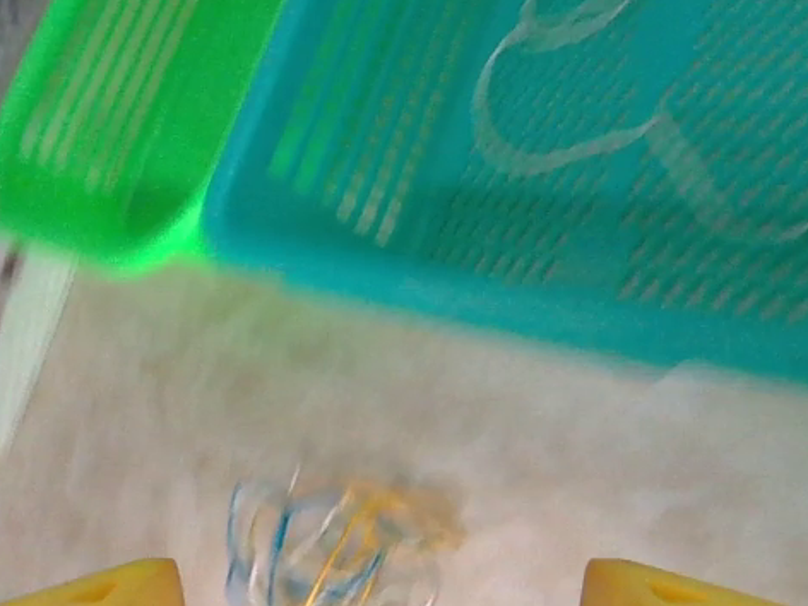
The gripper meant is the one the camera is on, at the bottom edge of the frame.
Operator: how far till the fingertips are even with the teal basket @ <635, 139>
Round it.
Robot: I'd say 9 inches.
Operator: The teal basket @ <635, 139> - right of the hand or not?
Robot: yes
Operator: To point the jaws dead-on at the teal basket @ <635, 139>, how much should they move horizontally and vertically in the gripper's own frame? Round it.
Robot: Move 5 inches right and 1 inch up.
